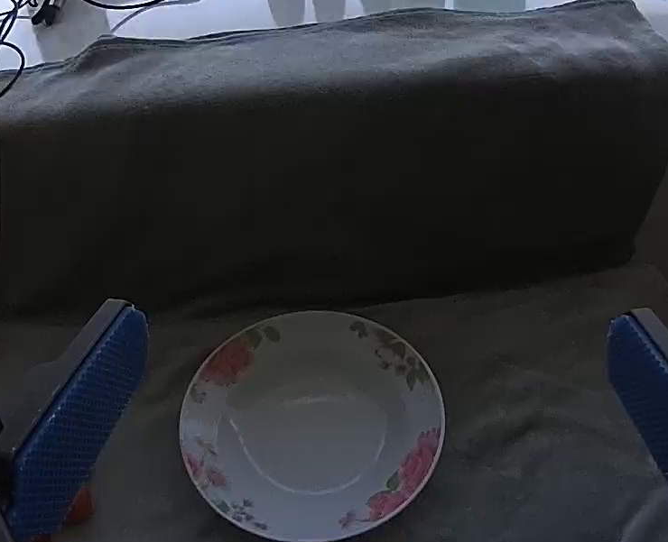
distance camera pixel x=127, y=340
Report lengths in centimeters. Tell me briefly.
Relative to the camera, pixel x=127, y=340 sits at a depth of 10.5 cm.
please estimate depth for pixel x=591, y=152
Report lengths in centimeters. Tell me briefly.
The camera is separated from pixel x=591, y=152 by 38.2 cm.
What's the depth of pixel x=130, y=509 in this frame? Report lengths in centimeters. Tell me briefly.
From the viewpoint of this photo, pixel x=130, y=509 is 36.2 cm away.
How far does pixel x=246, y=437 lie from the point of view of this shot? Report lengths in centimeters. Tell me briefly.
Measured from the camera, pixel x=246, y=437 is 39.0 cm away.
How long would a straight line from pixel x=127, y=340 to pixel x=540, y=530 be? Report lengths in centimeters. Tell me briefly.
The straight-line distance between pixel x=127, y=340 and pixel x=540, y=530 is 32.5 cm.
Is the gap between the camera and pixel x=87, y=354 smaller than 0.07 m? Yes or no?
no
